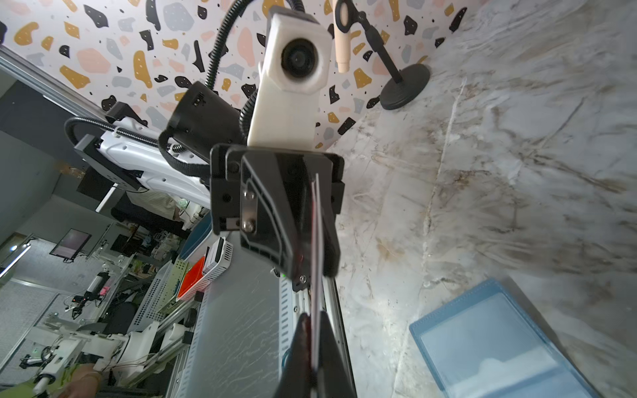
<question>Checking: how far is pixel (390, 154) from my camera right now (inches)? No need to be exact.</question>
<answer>18 in</answer>
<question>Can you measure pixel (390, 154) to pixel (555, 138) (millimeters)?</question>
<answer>226 mm</answer>
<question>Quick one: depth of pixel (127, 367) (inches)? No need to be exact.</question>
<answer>29 in</answer>
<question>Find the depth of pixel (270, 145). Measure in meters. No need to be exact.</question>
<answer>0.16 m</answer>
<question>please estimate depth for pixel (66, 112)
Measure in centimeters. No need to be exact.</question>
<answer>57 cm</answer>
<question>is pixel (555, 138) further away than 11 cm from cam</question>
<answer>Yes</answer>
